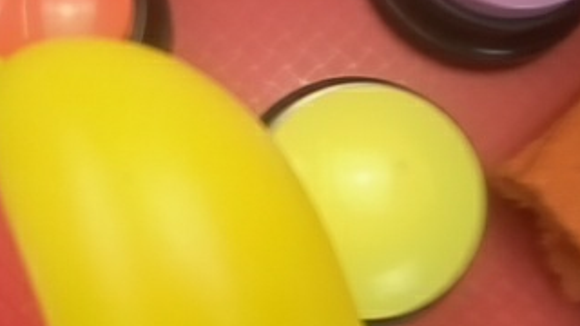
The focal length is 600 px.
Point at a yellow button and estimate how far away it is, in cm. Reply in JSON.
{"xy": [388, 196], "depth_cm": 17.7}
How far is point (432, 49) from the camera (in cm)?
20.4
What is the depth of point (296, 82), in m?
0.21
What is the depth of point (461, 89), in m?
0.21
